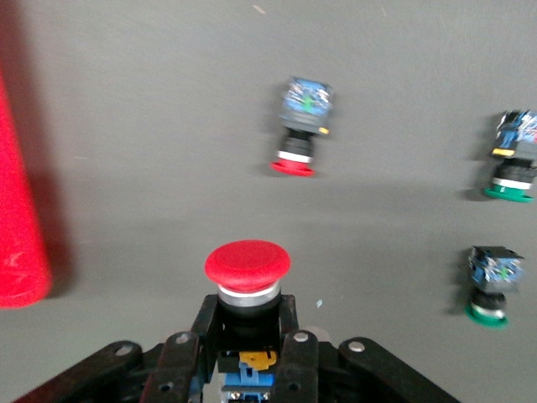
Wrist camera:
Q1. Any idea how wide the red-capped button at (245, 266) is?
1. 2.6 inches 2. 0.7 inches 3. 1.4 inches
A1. 3

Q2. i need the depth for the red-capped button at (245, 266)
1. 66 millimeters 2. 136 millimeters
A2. 2

